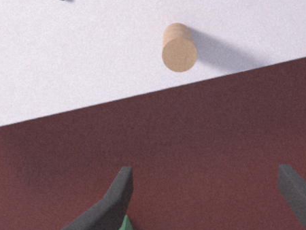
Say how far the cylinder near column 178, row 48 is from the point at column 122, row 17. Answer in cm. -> about 11.2 cm
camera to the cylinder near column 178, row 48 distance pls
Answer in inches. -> about 12.6 in
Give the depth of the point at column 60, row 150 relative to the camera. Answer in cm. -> about 141.0 cm
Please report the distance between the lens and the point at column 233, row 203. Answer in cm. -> about 151.2 cm
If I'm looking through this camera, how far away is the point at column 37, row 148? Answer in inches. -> about 55.5 in
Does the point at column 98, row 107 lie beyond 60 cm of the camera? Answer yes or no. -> yes
